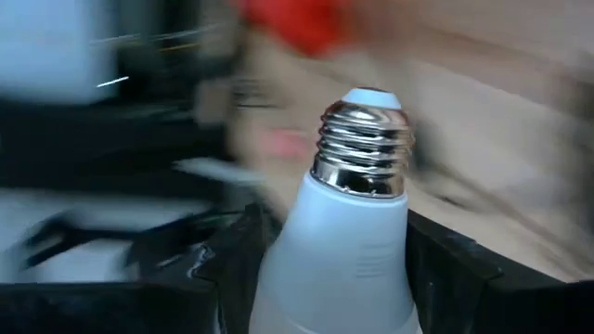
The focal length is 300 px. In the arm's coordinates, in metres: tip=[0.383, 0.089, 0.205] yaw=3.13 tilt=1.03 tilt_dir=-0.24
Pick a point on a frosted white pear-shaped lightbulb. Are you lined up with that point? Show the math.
Frosted white pear-shaped lightbulb: pixel (338, 250)
Where the gripper would land if lowered vertically: (560, 169)
Error right in the image ≈ 0.025 m (as if seen from straight overhead; perspective puts the point's pixel left of the landing spot)
Error up in the image ≈ 0.000 m
Image right, in the arm's axes = (cos(yaw), sin(yaw)) = (cos(3.13), sin(3.13)) = (-1.000, 0.012)
Image up, in the arm's axes = (-sin(yaw), cos(yaw)) = (-0.012, -1.000)
Move = error right × image right + error up × image up = 0.025 × (-1.000, 0.012) + 0.000 × (-0.012, -1.000) = (-0.025, 0.000) m
Goal = tip + move = (0.383, 0.089) + (-0.025, 0.000) = (0.358, 0.089) m
Distance to move = √((-0.025)² + 0.000²) = 0.025 m
Lined up (within 0.02 m)? 0.025 ≥ 0.02, so no
